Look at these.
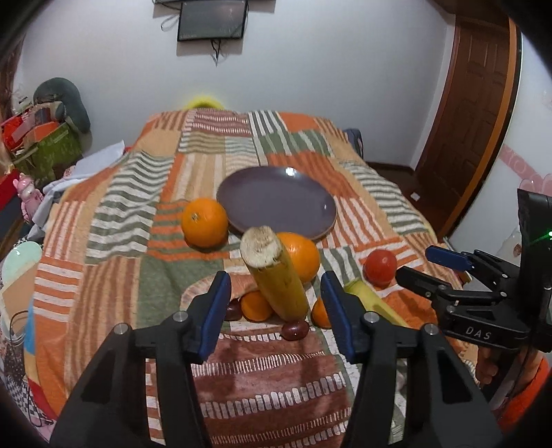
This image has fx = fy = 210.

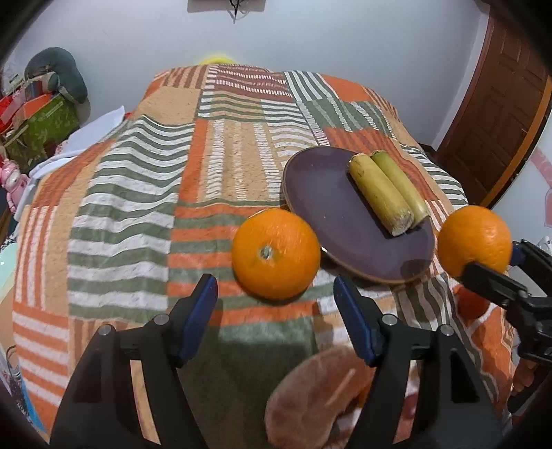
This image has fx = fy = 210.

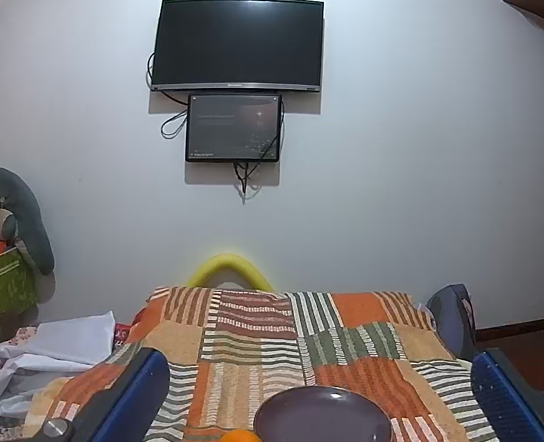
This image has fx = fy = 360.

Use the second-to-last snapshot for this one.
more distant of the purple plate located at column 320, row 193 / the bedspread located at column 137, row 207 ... purple plate
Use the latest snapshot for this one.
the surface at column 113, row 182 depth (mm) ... 1547
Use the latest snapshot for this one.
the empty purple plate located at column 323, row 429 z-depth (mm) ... 455
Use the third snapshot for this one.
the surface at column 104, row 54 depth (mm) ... 1462
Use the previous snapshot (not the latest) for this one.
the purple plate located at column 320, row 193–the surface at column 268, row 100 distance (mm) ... 284
